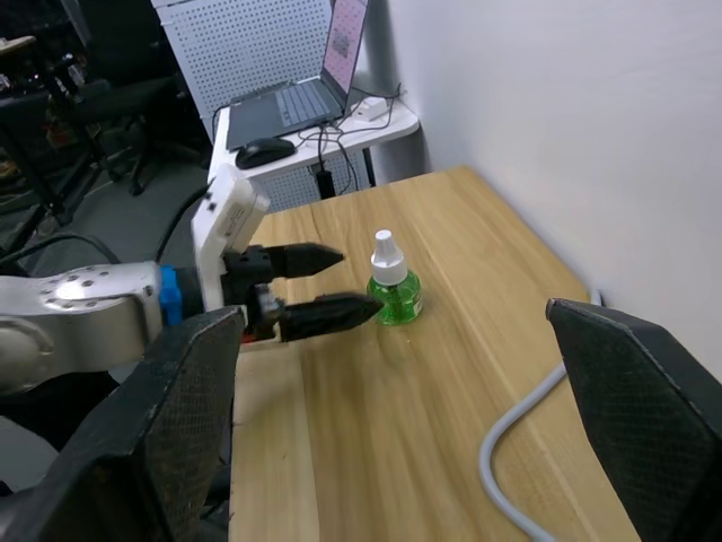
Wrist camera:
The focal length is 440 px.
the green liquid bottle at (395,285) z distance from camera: 35.4 cm
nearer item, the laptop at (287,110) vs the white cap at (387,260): the white cap
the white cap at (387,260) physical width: 2.5 cm
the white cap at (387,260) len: 4.5 cm
